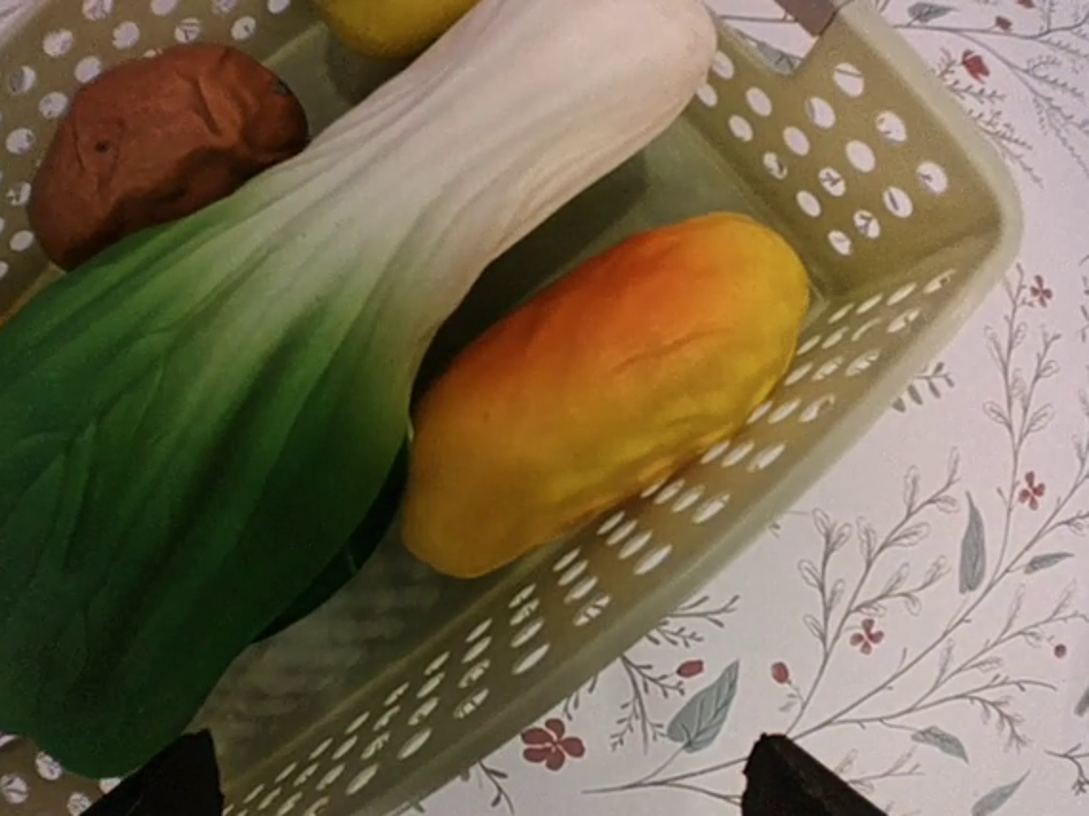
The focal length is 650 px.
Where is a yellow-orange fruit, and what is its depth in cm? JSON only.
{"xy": [636, 363], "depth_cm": 13.0}
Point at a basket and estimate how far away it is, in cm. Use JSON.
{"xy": [420, 633], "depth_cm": 18.7}
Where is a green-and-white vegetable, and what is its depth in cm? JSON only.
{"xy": [163, 448], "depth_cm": 10.7}
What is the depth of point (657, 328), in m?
0.129
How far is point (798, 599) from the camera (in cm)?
18.4
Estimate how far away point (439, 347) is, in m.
0.188
